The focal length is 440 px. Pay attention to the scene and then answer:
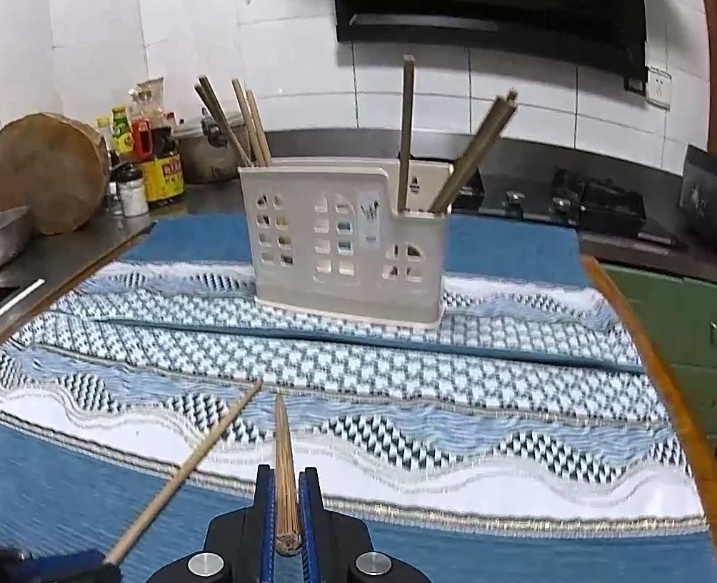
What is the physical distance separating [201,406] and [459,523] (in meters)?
0.207

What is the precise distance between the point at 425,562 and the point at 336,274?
266mm

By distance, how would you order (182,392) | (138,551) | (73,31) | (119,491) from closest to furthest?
(138,551)
(119,491)
(182,392)
(73,31)

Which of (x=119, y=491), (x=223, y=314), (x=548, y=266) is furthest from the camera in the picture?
(x=548, y=266)

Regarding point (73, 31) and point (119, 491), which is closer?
point (119, 491)

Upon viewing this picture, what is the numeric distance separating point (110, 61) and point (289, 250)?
3.515 feet

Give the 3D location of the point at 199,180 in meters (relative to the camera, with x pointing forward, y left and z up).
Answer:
(1.133, 0.422, 0.319)

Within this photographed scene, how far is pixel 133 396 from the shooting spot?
0.319 metres

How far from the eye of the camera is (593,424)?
296 millimetres

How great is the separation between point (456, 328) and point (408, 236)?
99 mm

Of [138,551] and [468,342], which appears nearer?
[138,551]

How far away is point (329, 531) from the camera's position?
3.25 inches

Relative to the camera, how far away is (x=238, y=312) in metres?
0.426

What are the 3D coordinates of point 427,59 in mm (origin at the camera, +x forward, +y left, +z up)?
(1138, -221, 672)

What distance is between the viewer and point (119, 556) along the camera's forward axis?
0.189m

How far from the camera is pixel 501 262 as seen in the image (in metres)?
0.553

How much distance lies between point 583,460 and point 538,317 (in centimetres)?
19.1

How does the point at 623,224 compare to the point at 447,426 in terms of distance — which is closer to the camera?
the point at 447,426

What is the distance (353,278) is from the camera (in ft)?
1.328

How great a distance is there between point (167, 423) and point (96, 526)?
10.0 cm

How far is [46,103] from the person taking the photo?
84.0 centimetres

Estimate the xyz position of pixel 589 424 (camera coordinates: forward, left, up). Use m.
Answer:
(0.296, -0.183, -0.092)

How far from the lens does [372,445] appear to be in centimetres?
28.0
